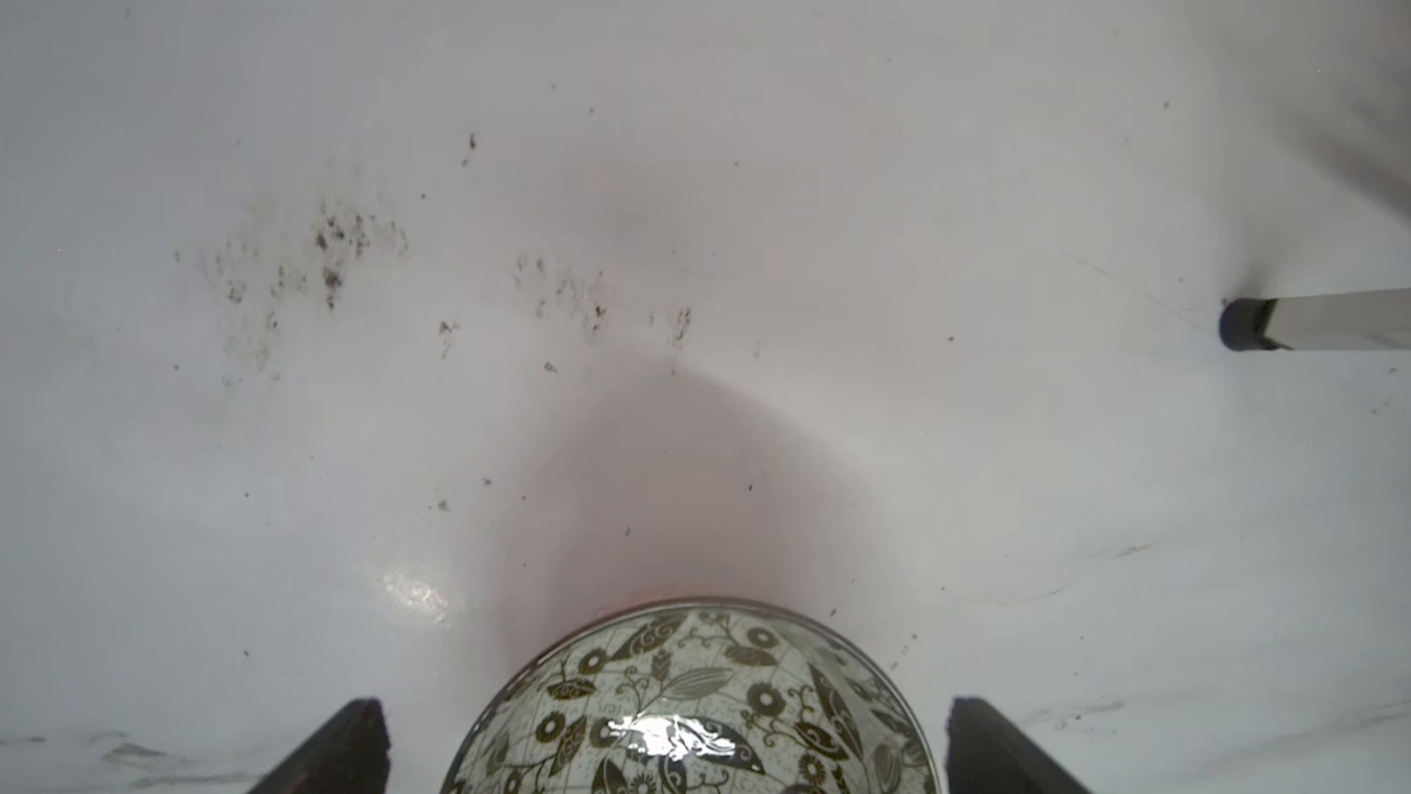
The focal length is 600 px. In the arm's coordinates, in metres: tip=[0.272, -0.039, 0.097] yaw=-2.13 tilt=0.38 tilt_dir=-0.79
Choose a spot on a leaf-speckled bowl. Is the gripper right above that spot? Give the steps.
Leaf-speckled bowl: at (691, 787)
Where the gripper would land: (634, 545)
Gap right in the picture ≈ 0.017 m
Gap up in the picture ≈ -0.070 m
Picture right, in the arm's axes = (cos(yaw), sin(yaw)) = (cos(-2.13), sin(-2.13)) = (-0.531, -0.848)
Picture up, in the arm's axes = (-sin(yaw), cos(yaw)) = (0.848, -0.531)
Move = gap right × picture right + gap up × picture up = 0.017 × (-0.531, -0.848) + (-0.070) × (0.848, -0.531) = (-0.068, 0.023) m
Goal = tip + move = (0.272, -0.039) + (-0.068, 0.023) = (0.204, -0.016) m
Distance to move = √((-0.068)² + 0.023²) = 0.072 m
Lined up (within 0.02 m)? 0.072 ≥ 0.02, so no
